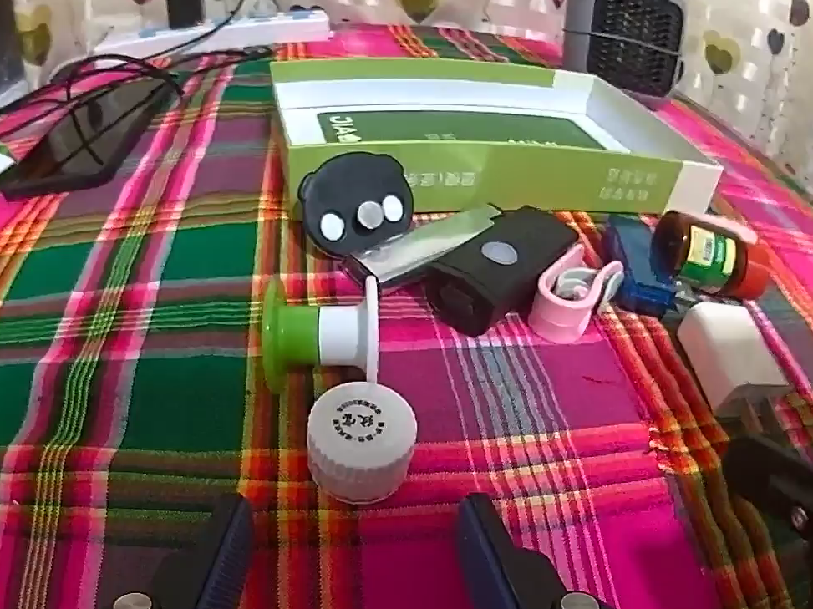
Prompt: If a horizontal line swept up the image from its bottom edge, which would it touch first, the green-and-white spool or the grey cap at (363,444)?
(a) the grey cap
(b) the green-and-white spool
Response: a

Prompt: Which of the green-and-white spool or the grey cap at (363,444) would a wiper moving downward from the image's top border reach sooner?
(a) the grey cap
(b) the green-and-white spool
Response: b

